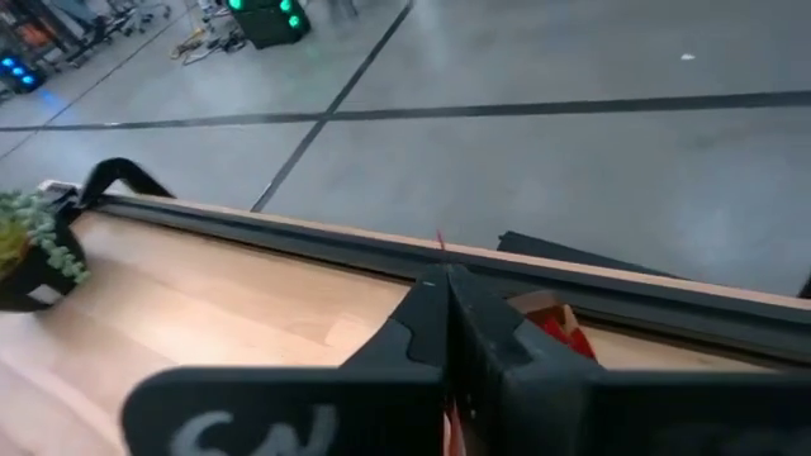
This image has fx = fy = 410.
how far do my fingers have to go to hit the black frame rail at (x=753, y=329), each way
In centimetres, please.
Answer: 13.2 cm to the right, 4.2 cm down and 4.6 cm forward, gripper frame.
How far ahead of your fingertips is the small potted plant at (x=43, y=266), counting only the way the gripper faces? In centimetres, please.
Answer: Roughly 23.7 cm ahead of the tips.
Checking alignment with the small potted plant at (x=43, y=266): does the arm go left or right?
Answer: I'm going with left.
